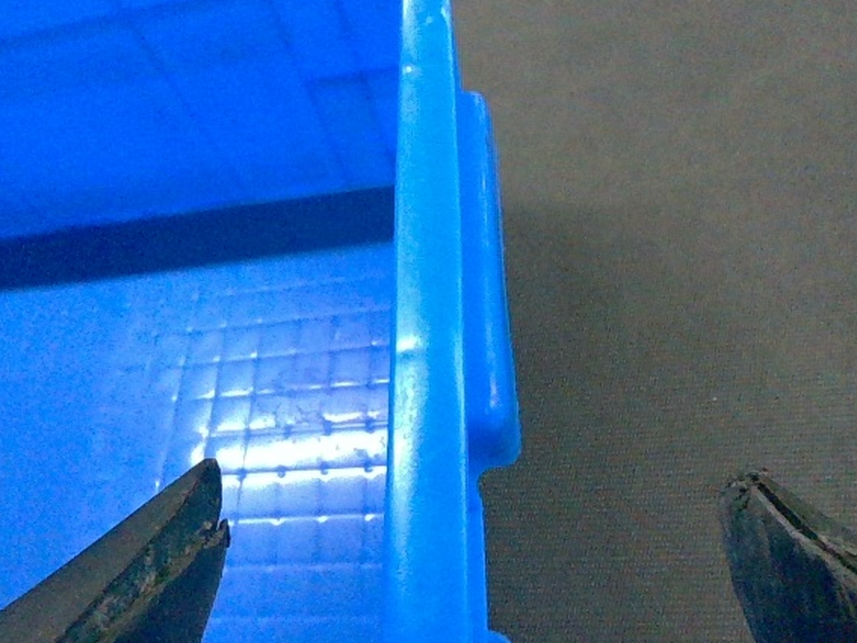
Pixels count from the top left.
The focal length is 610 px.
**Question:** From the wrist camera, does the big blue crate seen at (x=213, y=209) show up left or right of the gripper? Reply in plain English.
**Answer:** Going by the photo, left.

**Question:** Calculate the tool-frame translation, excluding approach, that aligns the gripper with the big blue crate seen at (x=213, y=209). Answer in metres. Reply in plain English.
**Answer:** Move 0.137 metres to the left and 0.046 metres down.

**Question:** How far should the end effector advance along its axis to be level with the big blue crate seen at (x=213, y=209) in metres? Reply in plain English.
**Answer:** Around 0.278 metres to go.

